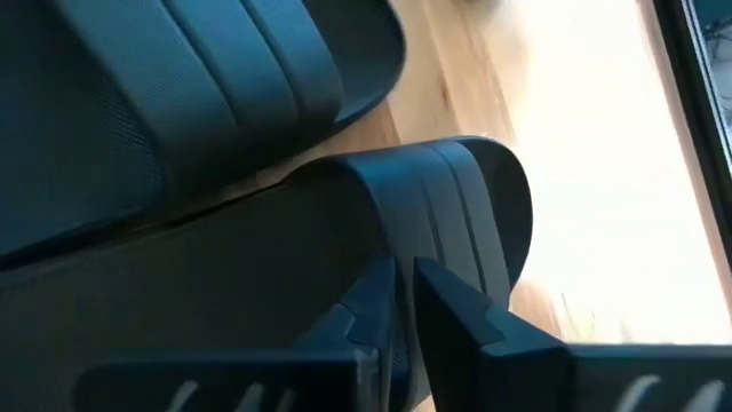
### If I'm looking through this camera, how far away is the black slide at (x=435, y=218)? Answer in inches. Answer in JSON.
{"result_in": 4.7}

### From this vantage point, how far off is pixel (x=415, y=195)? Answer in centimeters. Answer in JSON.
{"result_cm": 11.7}

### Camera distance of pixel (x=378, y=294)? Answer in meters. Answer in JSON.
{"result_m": 0.078}

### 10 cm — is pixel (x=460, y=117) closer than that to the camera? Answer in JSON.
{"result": false}

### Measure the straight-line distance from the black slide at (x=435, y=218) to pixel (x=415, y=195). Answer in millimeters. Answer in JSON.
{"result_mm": 10}

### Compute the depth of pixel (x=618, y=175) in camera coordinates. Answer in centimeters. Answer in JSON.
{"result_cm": 28.6}

